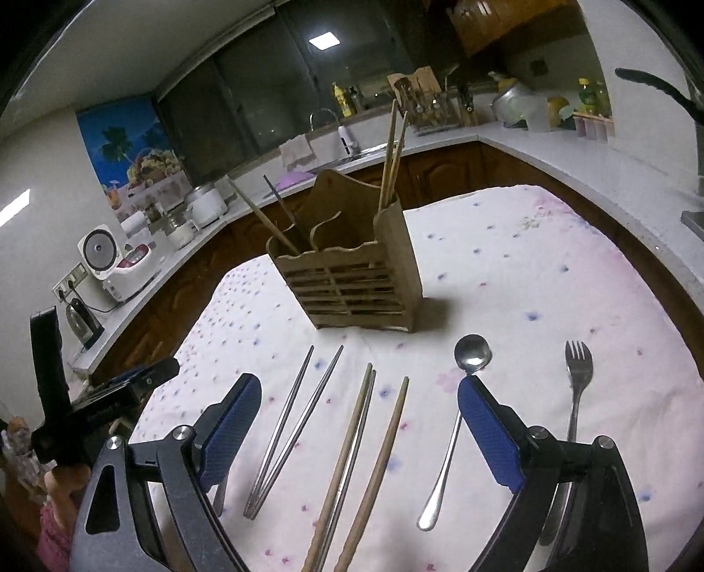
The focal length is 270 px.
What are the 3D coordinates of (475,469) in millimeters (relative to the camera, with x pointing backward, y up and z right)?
(-163, -126, 89)

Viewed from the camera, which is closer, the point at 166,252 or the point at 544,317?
the point at 544,317

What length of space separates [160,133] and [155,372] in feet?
8.434

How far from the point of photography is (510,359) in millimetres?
223

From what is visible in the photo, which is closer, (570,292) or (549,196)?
(570,292)

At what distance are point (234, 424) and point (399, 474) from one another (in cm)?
15.6

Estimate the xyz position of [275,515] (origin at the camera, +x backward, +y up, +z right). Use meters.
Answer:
(-0.178, -0.190, -0.073)

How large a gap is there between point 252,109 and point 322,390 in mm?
2186

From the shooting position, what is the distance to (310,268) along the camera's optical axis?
0.974 feet

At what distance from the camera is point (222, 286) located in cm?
65.1

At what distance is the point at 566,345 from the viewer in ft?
0.662

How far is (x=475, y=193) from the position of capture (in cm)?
49.1

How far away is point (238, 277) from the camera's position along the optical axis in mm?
644

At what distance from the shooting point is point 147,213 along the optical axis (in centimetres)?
142.7

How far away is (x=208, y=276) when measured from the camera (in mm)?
1276

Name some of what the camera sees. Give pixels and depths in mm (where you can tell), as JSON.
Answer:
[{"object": "pan handle", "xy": [652, 80]}, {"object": "wooden utensil holder", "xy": [347, 273], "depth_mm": 279}, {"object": "spoon", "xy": [444, 471], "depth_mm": 171}, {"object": "rice cooker", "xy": [115, 263]}]

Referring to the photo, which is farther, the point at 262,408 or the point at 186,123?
the point at 186,123

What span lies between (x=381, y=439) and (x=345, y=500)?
6.3 centimetres
